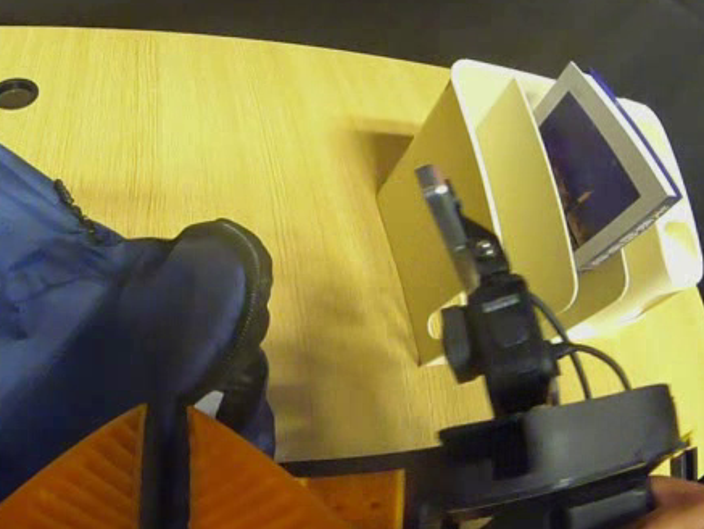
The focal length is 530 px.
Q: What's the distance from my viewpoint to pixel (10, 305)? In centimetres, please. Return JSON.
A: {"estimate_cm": 28.0}
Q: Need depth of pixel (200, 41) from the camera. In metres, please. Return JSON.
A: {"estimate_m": 0.610}
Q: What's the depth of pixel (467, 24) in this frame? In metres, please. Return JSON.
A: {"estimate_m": 0.682}
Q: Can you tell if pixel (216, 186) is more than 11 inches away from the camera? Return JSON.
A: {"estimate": true}
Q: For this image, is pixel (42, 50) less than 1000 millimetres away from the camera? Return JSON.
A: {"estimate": true}
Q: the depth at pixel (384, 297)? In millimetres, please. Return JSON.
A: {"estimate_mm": 507}
